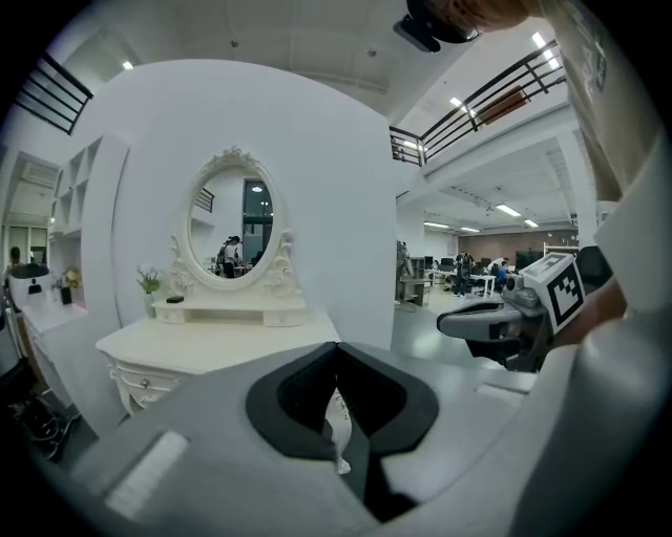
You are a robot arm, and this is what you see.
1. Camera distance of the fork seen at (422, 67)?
I'd need a view that shows the fork, and this one doesn't.
